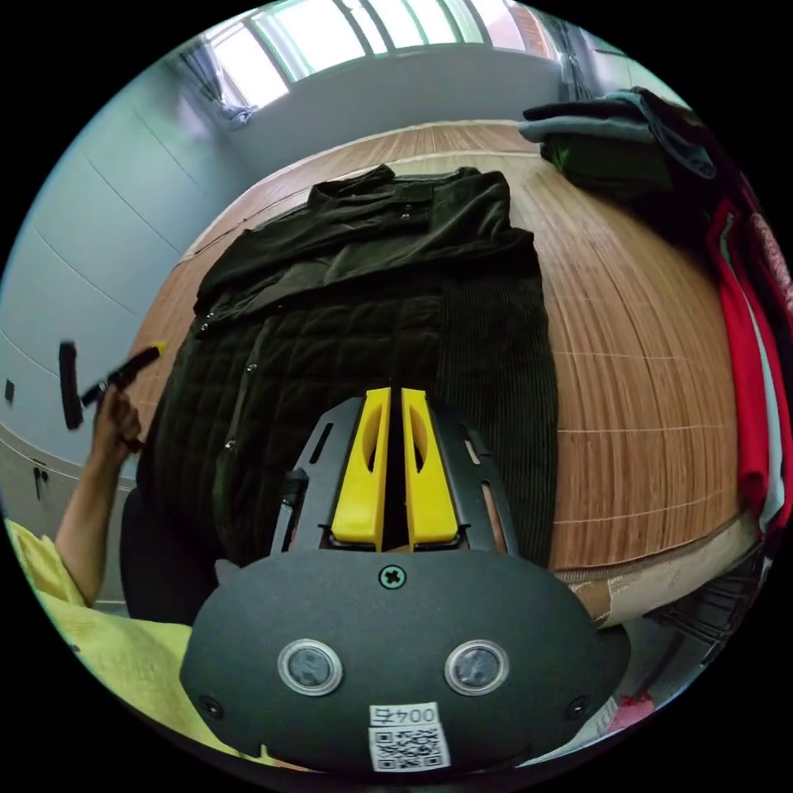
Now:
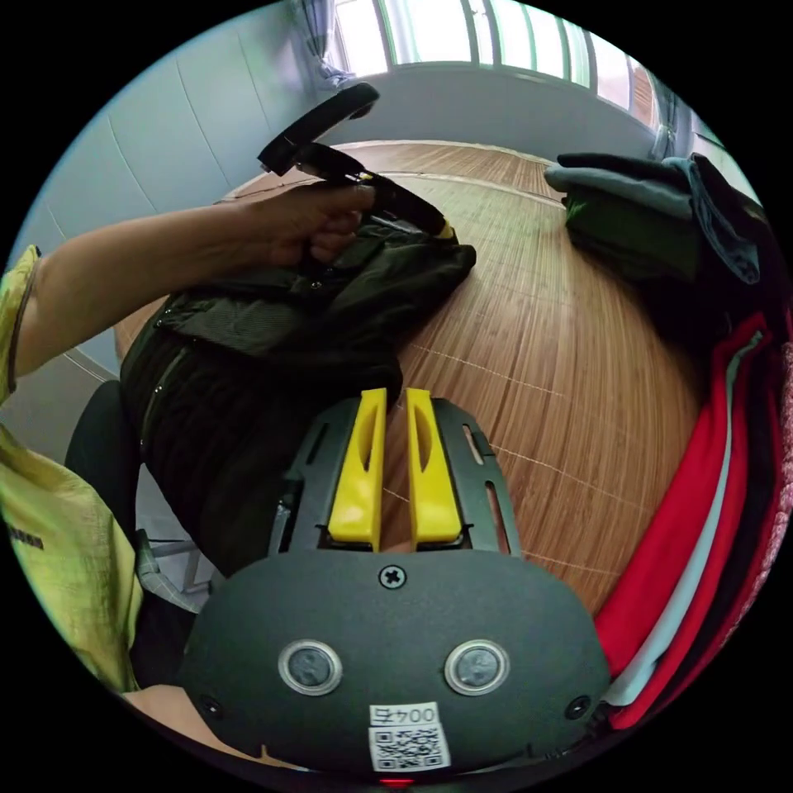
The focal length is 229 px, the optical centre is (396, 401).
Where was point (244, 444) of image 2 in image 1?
[439, 331]
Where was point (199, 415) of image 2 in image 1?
[346, 346]
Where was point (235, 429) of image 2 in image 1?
[417, 327]
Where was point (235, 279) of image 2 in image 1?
[298, 246]
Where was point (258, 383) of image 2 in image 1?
[413, 286]
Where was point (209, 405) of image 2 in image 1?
[356, 330]
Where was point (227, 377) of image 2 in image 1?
[363, 300]
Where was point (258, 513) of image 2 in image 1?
[506, 375]
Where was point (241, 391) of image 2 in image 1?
[396, 300]
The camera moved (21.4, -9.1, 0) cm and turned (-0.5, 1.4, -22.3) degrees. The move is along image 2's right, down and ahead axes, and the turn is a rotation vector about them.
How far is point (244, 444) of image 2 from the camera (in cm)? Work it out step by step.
Same point in image 1: (439, 331)
Lens distortion: too large to triangulate
Depth ≈ 20.4 cm
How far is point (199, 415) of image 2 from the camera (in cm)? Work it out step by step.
Same point in image 1: (346, 346)
Lens distortion: too large to triangulate
Depth ≈ 22.2 cm
